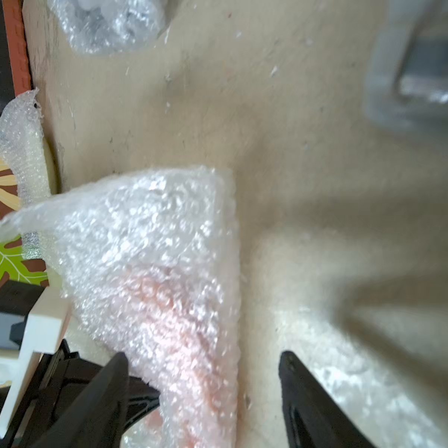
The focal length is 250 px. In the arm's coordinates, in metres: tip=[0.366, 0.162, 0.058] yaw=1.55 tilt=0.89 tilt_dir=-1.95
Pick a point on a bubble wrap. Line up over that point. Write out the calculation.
Bubble wrap: pixel (104, 27)
Going straight down, the gripper lands at: (273, 320)
Error right in the image ≈ -0.109 m
Error up in the image ≈ 0.151 m
Image right, in the arm's axes = (cos(yaw), sin(yaw)) = (cos(1.55), sin(1.55)) = (0.021, 1.000)
Image up, in the arm's axes = (-sin(yaw), cos(yaw)) = (-1.000, 0.021)
Move = error right * image right + error up * image up = -0.109 * (0.021, 1.000) + 0.151 * (-1.000, 0.021) = (-0.153, -0.106) m
Goal = tip + move = (0.366, 0.162) + (-0.153, -0.106) = (0.213, 0.056) m
Distance to move = sqrt((-0.153)^2 + (-0.106)^2) = 0.186 m
Lined up before moving (within 0.02 m)? 0.186 >= 0.02, so no
